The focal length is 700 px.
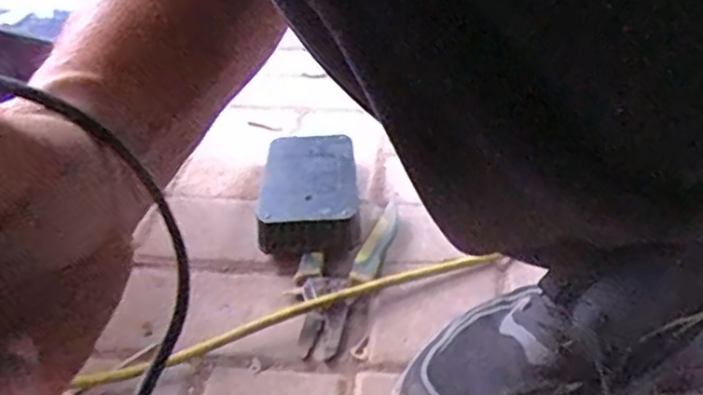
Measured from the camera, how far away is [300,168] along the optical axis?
0.621 m

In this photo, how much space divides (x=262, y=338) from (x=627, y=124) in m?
0.279

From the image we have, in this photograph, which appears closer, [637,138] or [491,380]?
[637,138]

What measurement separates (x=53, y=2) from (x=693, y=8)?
4.152 ft

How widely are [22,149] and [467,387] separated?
284 millimetres

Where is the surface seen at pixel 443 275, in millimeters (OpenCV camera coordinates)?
(70, 59, 533)

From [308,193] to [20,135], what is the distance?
415mm

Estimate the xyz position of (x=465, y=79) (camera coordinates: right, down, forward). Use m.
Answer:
(0.048, -0.049, 0.294)

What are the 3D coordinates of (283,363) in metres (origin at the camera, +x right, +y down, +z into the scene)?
(-0.045, 0.111, 0.468)

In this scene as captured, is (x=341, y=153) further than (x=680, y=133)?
Yes

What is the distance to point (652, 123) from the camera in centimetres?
31.9

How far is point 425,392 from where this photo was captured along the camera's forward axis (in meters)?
0.386

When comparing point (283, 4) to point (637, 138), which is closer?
point (283, 4)

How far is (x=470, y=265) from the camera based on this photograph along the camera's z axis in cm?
53.8

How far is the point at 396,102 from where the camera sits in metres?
0.283

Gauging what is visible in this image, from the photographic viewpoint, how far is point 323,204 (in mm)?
558

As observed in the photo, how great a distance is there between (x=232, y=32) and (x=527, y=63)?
126 millimetres

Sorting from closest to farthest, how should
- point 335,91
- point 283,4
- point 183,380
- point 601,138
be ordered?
1. point 283,4
2. point 601,138
3. point 183,380
4. point 335,91

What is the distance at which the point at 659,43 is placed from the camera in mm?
309

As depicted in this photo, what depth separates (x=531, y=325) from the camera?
401 mm

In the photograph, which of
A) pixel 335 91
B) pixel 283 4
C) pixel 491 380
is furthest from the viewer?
pixel 335 91

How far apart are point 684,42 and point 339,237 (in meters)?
0.297

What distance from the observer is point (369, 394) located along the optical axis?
1.450ft
